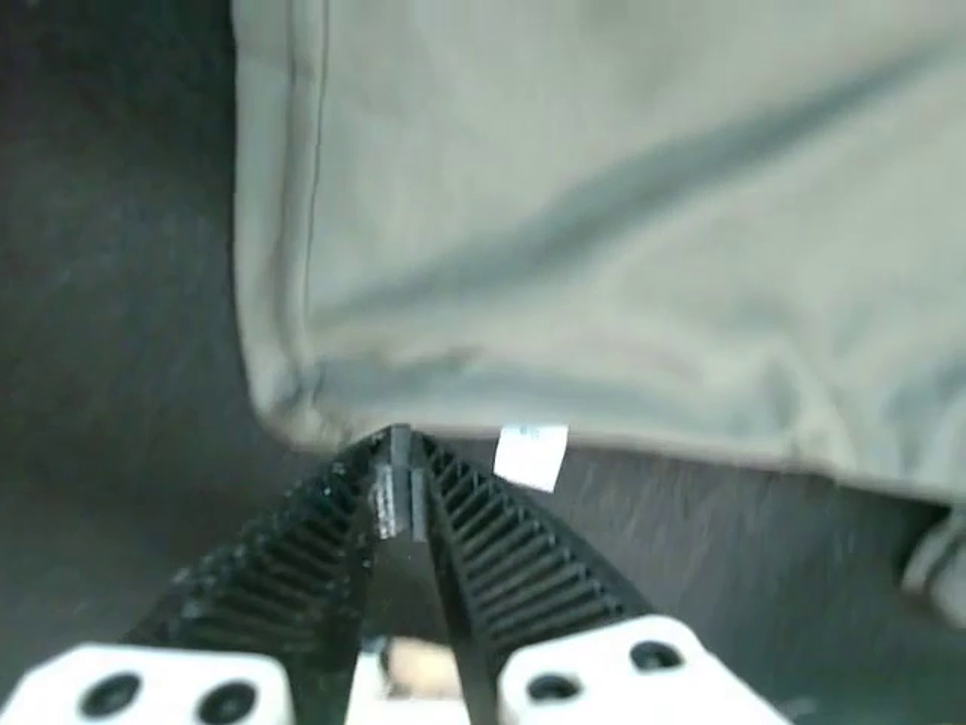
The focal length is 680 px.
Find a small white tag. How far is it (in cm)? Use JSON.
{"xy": [529, 455], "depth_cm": 20.1}
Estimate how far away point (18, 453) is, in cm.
21.5
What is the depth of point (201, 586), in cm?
8.5
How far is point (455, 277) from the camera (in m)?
0.188
